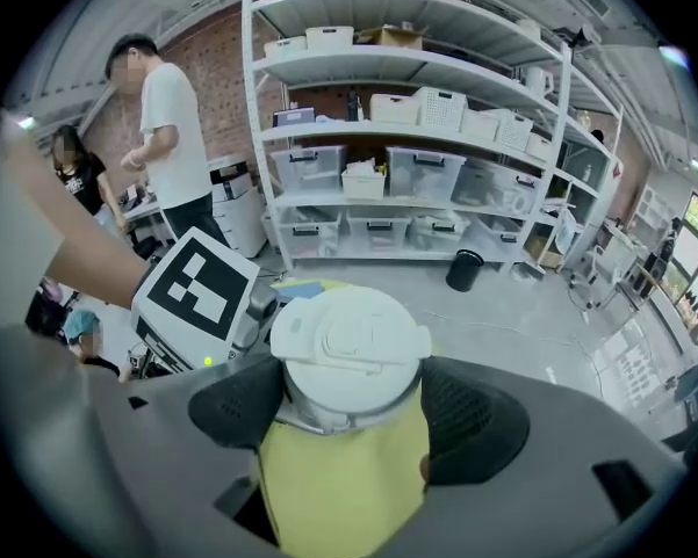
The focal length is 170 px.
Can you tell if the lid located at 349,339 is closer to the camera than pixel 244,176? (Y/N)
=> Y.
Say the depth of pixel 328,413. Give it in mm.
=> 71 millimetres.
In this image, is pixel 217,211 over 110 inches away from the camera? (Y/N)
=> N.
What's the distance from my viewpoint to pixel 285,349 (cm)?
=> 7.8 centimetres.
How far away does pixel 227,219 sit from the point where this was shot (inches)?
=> 48.5 inches.
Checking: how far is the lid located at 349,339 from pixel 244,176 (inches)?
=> 67.1 inches.
